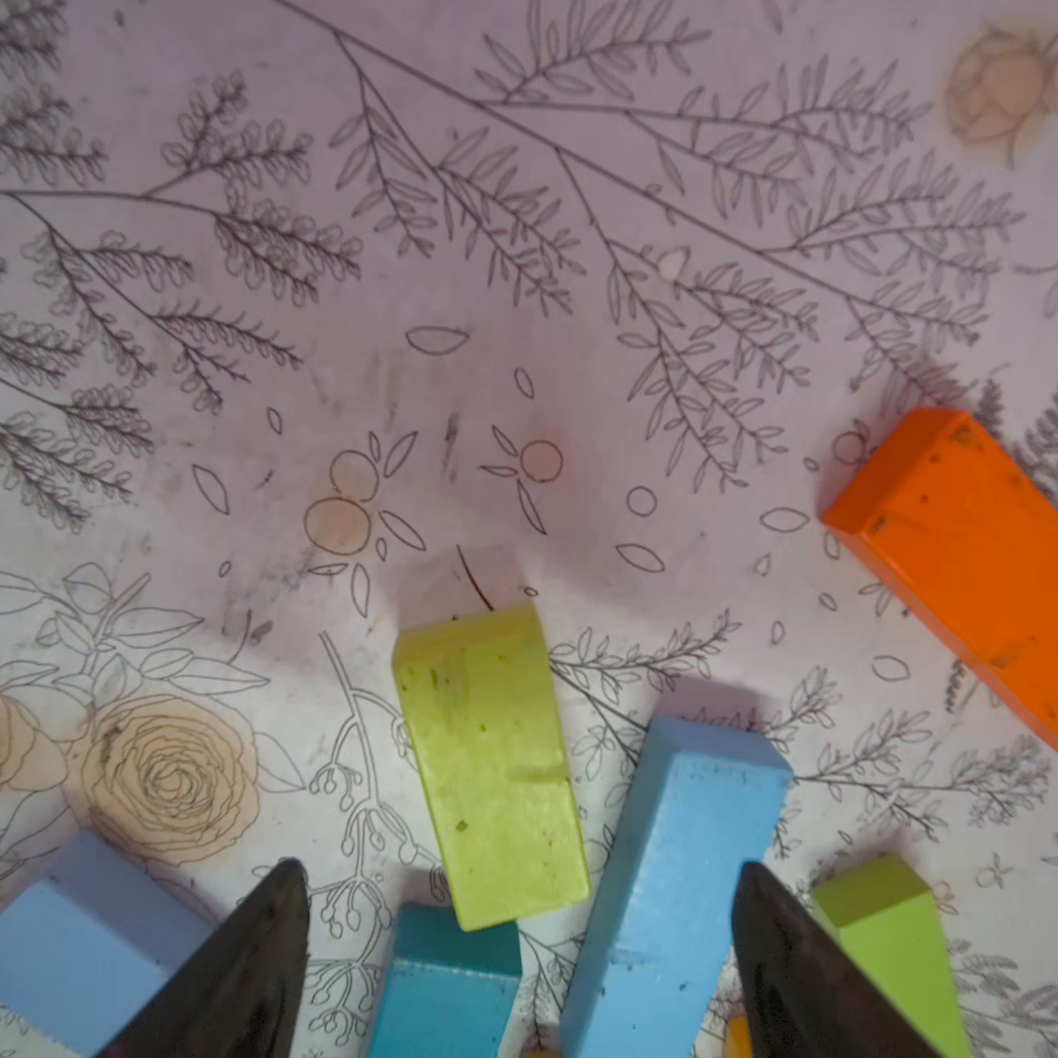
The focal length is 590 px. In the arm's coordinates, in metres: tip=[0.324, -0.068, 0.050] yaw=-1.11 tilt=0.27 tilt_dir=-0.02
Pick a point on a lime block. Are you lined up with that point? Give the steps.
Lime block: at (495, 771)
Spot straight below the gripper: (511, 790)
Gap right in the image ≈ -0.003 m
Gap up in the image ≈ 0.004 m
Image right, in the arm's axes = (cos(yaw), sin(yaw)) = (cos(-1.11), sin(-1.11)) = (0.445, -0.896)
Image up, in the arm's axes = (-sin(yaw), cos(yaw)) = (0.896, 0.445)
Move = gap right × image right + gap up × image up = -0.003 × (0.445, -0.896) + 0.004 × (0.896, 0.445) = (0.002, 0.004) m
New position = tip + move = (0.324, -0.068) + (0.002, 0.004) = (0.326, -0.064) m
Distance to move = √(0.002² + 0.004²) = 0.004 m
Lined up (within 0.02 m)? 0.004 < 0.02, so yes
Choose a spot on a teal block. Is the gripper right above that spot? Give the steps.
Teal block: at (446, 981)
Spot straight below the gripper: (511, 790)
Gap right in the image ≈ -0.014 m
Gap up in the image ≈ -0.044 m
Image right, in the arm's axes = (cos(yaw), sin(yaw)) = (cos(-1.11), sin(-1.11)) = (0.445, -0.896)
Image up, in the arm's axes = (-sin(yaw), cos(yaw)) = (0.896, 0.445)
Move = gap right × image right + gap up × image up = -0.014 × (0.445, -0.896) + (-0.044) × (0.896, 0.445) = (-0.046, -0.007) m
New position = tip + move = (0.324, -0.068) + (-0.046, -0.007) = (0.278, -0.075) m
Distance to move = √((-0.046)² + (-0.007)²) = 0.047 m
Lined up (within 0.02 m)? 0.047 ≥ 0.02, so no
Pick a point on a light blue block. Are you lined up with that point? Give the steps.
Light blue block: at (673, 878)
Spot straight below the gripper: (511, 790)
Gap right in the image ≈ 0.036 m
Gap up in the image ≈ -0.024 m
Image right, in the arm's axes = (cos(yaw), sin(yaw)) = (cos(-1.11), sin(-1.11)) = (0.445, -0.896)
Image up, in the arm's axes = (-sin(yaw), cos(yaw)) = (0.896, 0.445)
Move = gap right × image right + gap up × image up = 0.036 × (0.445, -0.896) + (-0.024) × (0.896, 0.445) = (-0.005, -0.043) m
New position = tip + move = (0.324, -0.068) + (-0.005, -0.043) = (0.319, -0.111) m
Distance to move = √((-0.005)² + (-0.043)²) = 0.043 m
Lined up (within 0.02 m)? 0.043 ≥ 0.02, so no
